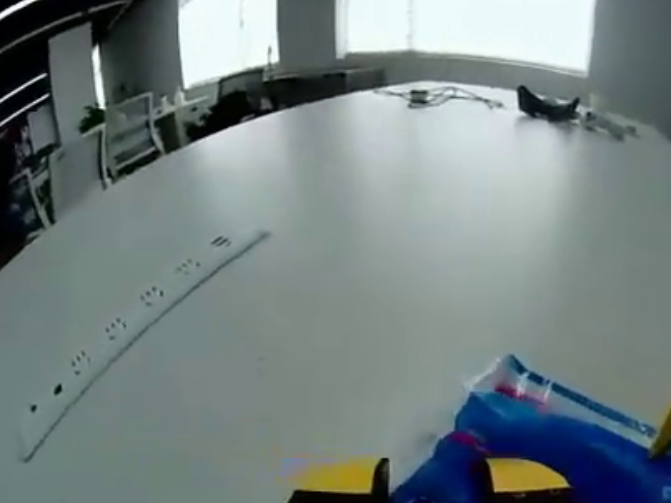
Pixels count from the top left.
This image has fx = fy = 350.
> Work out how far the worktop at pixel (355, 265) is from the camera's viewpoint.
about 26.0 cm
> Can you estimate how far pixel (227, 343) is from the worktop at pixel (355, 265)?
about 10.8 cm
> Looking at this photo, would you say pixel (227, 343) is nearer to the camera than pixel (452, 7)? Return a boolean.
true
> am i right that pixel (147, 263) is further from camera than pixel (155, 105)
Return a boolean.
false
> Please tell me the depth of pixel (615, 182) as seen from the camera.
about 38.3 cm
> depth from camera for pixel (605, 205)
about 31.7 cm
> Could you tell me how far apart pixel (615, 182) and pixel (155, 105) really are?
about 366.8 cm
